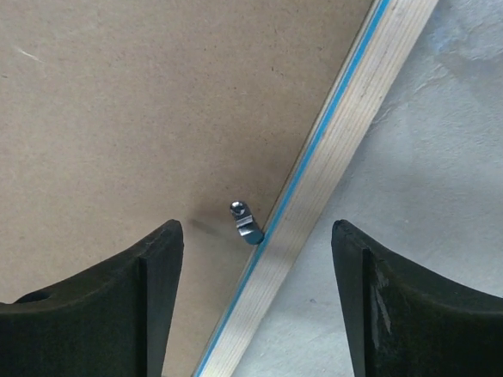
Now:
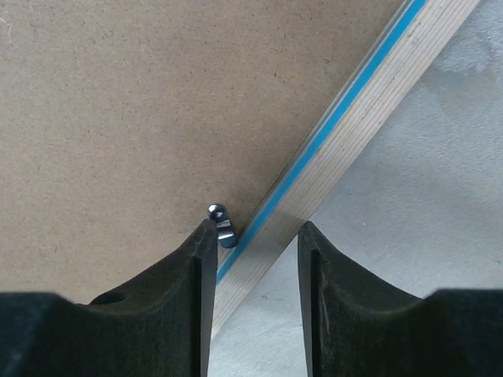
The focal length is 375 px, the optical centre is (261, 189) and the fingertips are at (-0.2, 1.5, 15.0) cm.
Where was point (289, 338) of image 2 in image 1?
[340, 344]
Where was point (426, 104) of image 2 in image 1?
[458, 95]
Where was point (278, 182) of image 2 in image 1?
[292, 173]
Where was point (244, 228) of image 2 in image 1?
[267, 224]
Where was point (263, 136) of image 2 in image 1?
[271, 130]
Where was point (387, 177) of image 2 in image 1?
[426, 171]
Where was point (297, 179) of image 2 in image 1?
[307, 166]
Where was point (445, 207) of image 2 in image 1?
[492, 198]
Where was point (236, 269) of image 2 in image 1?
[261, 268]
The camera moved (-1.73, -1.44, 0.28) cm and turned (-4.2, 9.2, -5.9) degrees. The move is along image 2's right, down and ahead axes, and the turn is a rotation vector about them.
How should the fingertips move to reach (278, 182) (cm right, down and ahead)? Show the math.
Match in image 1: (292, 173)
Lens distortion: small
Corrected for the turn = (292, 173) rotated by (4.2, -9.2, 5.9) degrees = (235, 146)
Parallax in x = 235 − 278 = -43 px
Pixels from centre = 235 − 261 = -26 px
Depth = (focal length × move right − pixels from centre × move ahead) / parallax = (375 × (-1.73) − (-26) × 0.28) / (-43) = (-648.75 − (-7.28)) / (-43) = -641.47 / (-43) = 14.9 cm
Right of the camera = (x − centre x) × depth / focal length = (278 − 261) × 14.9 / 375 = 0.7 cm
Down from the camera = (y − centre y) × depth / focal length = (182 − 189) × 14.9 / 375 = -0.3 cm
From the fingertips = (right, down, depth) − fingertips = (0.7, -0.3, 14.9) − (-0.2, 1.5, 15.0) = (0.9, -1.8, -0.1) cm
Between the fingers? maybe
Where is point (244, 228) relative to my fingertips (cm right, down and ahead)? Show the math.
Match in image 1: (267, 224)
Lens distortion: small
Corrected for the turn = (267, 224) rotated by (4.2, -9.2, 5.9) degrees = (204, 194)
Parallax in x = 204 − 244 = -40 px
Pixels from centre = 204 − 261 = -57 px
Depth = (focal length × move right − pixels from centre × move ahead) / parallax = (375 × (-1.73) − (-57) × 0.28) / (-40) = (-648.75 − (-15.96)) / (-40) = -632.79 / (-40) = 15.8 cm
Right of the camera = (x − centre x) × depth / focal length = (244 − 261) × 15.8 / 375 = -0.7 cm
Down from the camera = (y − centre y) × depth / focal length = (228 − 189) × 15.8 / 375 = 1.6 cm
From the fingertips = (right, down, depth) − fingertips = (-0.7, 1.6, 15.8) − (-0.2, 1.5, 15.0) = (-0.5, 0.1, 0.8) cm
Between the fingers? yes
